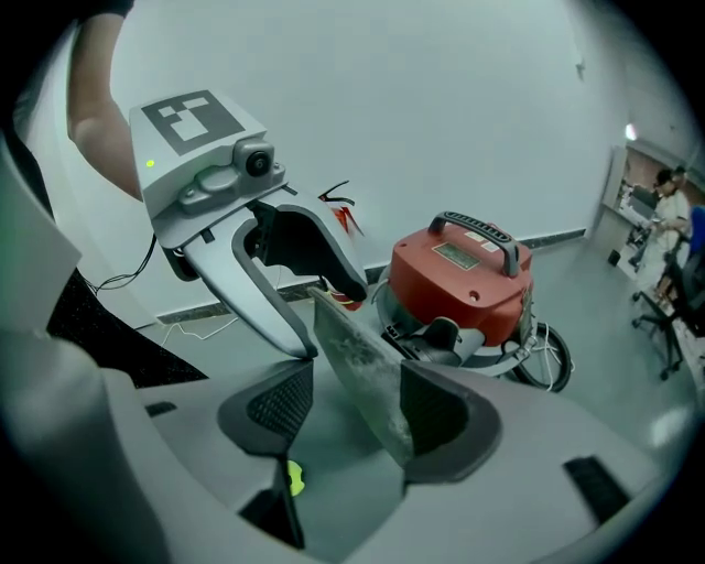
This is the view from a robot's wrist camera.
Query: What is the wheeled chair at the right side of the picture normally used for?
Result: It is normally used for sitting, typically while working at a desk.
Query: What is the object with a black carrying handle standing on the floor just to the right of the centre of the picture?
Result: It appears to be a red canister vacuum cleaner.
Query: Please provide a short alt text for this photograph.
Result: A wide-angle view from a gripper shows a second gripper, a flat panel between the jaws and equipment on the floor of a white-walled room.
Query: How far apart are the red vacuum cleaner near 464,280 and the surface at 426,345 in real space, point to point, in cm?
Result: 8.6 centimetres
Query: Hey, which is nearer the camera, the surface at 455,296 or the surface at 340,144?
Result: The surface at 455,296
